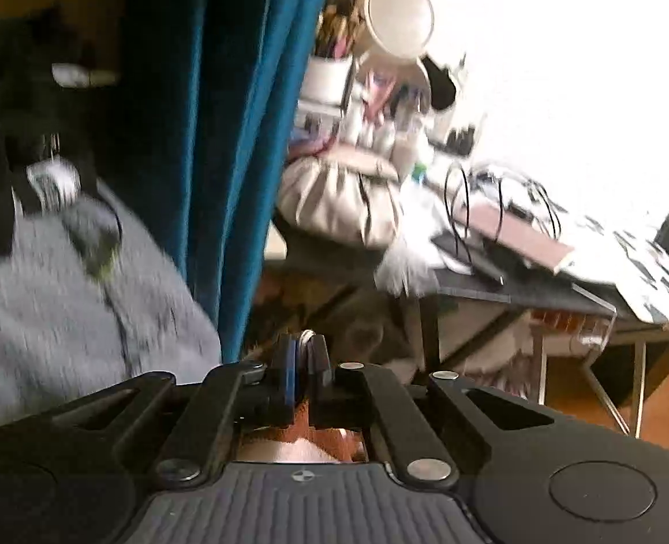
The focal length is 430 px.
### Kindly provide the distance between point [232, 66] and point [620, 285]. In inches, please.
About 39.7 in.

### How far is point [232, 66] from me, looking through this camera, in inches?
Somewhere near 12.5 in.

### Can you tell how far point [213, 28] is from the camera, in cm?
About 29.9 cm from the camera.

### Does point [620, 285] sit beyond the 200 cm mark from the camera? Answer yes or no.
No.

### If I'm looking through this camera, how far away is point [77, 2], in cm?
30.8 cm.

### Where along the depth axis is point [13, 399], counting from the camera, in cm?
I'd say 20.6 cm.

